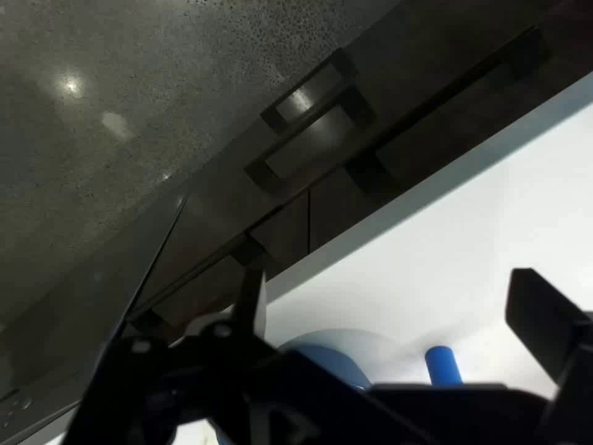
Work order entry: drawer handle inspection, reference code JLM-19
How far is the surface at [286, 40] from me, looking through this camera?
111.0 centimetres
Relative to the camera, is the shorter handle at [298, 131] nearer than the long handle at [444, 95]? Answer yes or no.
no
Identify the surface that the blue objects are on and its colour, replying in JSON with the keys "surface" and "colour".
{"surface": "countertop", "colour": "white"}
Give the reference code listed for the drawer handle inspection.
JLM-19
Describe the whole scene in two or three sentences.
The camera looks down at an angle over the edge of a white counter, with dark, glossy drawer fronts and bar handles beneath it. A shiny, speckled grey floor fills the upper left. Black gripper parts cover much of the bottom edge, partly hiding a rounded blue object, and a small blue cylindrical object lies nearby.
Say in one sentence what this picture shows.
A tilted view from above shows a white countertop with blue objects on it, dark drawers with bar handles below, and a speckled grey floor, with black gripper parts along the bottom.
